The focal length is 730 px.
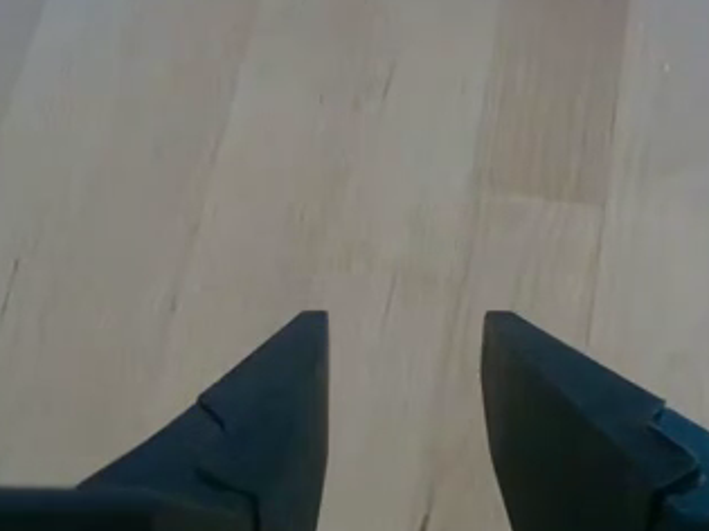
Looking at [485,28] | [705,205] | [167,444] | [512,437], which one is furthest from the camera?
[485,28]

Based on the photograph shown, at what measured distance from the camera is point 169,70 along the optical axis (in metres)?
0.28

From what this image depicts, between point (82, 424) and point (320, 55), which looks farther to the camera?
point (320, 55)

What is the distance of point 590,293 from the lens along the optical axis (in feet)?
0.81

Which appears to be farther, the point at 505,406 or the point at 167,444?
the point at 505,406

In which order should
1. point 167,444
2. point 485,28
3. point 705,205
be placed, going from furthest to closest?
1. point 485,28
2. point 705,205
3. point 167,444

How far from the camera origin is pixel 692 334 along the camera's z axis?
0.789ft

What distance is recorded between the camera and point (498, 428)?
0.10 meters

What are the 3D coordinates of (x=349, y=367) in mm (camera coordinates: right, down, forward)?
(-2, 34, 250)

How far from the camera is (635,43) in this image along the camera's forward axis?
0.27 meters

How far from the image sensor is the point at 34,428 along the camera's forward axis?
256 millimetres

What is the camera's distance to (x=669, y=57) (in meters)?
0.26

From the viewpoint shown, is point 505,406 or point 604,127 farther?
point 604,127

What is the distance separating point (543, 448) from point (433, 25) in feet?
0.73

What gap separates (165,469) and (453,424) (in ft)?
0.62

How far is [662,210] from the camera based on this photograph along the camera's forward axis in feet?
0.82

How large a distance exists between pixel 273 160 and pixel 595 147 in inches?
4.57

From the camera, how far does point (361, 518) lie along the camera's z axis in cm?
23.8

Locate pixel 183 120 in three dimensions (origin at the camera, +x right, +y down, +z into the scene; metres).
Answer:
(-0.066, -0.056, 0.277)

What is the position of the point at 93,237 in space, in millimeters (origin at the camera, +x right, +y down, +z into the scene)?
(-98, -11, 270)

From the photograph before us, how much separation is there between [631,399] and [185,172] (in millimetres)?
220

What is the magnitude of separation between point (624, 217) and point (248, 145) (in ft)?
0.45

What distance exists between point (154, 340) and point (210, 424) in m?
0.20
